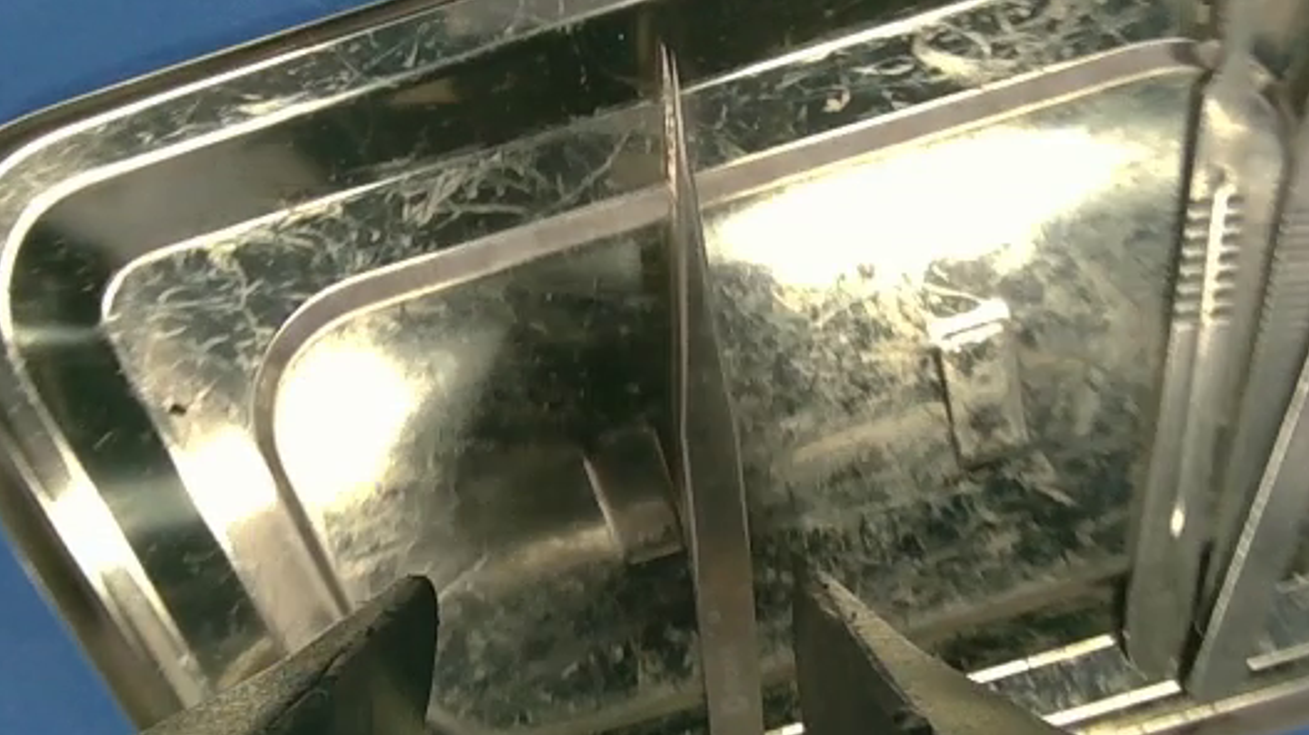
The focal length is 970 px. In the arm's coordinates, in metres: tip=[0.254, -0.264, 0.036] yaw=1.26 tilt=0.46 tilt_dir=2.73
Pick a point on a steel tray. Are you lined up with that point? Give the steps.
Steel tray: pixel (8, 324)
Where the gripper would land: (614, 531)
Offset right in the picture ~ -0.090 m
Offset up in the picture ~ 0.038 m
Picture right, in the arm's axes = (cos(yaw), sin(yaw)) = (cos(1.26), sin(1.26)) = (0.306, 0.952)
Picture up, in the arm's axes = (-sin(yaw), cos(yaw)) = (-0.952, 0.306)
Move = offset right * picture right + offset up * picture up = -0.090 * (0.306, 0.952) + 0.038 * (-0.952, 0.306) = (-0.064, -0.074) m
New position = tip + move = (0.254, -0.264) + (-0.064, -0.074) = (0.190, -0.338) m
Length of the move = sqrt((-0.064)**2 + (-0.074)**2) = 0.098 m
Lined up (within 0.02 m)? 0.098 >= 0.02, so no
